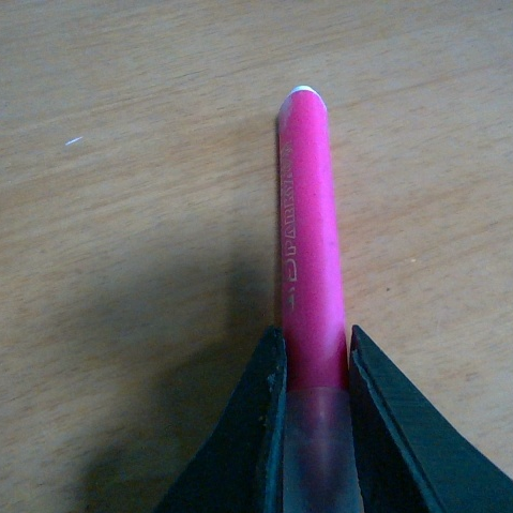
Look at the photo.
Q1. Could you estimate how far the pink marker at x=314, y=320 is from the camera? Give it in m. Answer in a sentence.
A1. From the lens, the pink marker at x=314, y=320 is about 0.094 metres away.

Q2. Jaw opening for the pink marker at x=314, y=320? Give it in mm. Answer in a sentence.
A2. The pink marker at x=314, y=320 measures 14 millimetres across.

